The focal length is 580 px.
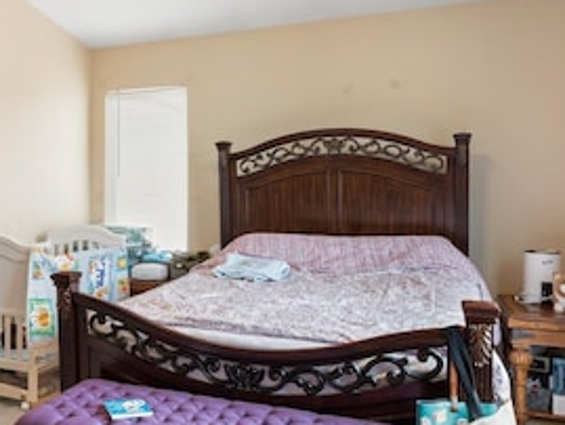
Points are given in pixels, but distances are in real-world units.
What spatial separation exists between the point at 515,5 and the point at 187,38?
2375mm

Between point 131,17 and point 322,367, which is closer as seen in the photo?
point 322,367

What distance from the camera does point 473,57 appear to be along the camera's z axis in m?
4.36

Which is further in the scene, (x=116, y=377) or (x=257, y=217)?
(x=257, y=217)

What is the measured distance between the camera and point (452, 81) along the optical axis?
439 centimetres

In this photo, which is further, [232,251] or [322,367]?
[232,251]

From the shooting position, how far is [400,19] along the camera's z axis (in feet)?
14.6

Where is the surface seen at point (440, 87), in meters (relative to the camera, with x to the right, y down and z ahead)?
(1.05, -0.89, 4.41)

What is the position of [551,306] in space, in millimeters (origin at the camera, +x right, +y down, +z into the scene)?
(1480, 528, 3811)

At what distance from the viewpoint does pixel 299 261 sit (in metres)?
3.91

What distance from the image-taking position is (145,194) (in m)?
4.92

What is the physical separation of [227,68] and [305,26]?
0.68m

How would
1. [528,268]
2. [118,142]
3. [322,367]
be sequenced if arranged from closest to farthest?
[322,367] → [528,268] → [118,142]

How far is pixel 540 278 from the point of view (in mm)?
3872

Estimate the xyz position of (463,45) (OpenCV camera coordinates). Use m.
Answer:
(1.19, -1.17, 4.37)

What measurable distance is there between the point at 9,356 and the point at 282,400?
1836 millimetres

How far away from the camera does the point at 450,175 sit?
422 cm

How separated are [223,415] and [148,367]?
1.60ft

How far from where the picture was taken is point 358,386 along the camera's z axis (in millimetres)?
2219

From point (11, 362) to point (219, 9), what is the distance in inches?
114

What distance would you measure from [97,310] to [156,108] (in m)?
2.83

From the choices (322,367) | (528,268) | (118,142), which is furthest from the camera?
(118,142)

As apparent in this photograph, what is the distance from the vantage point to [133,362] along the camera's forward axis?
2.41 meters
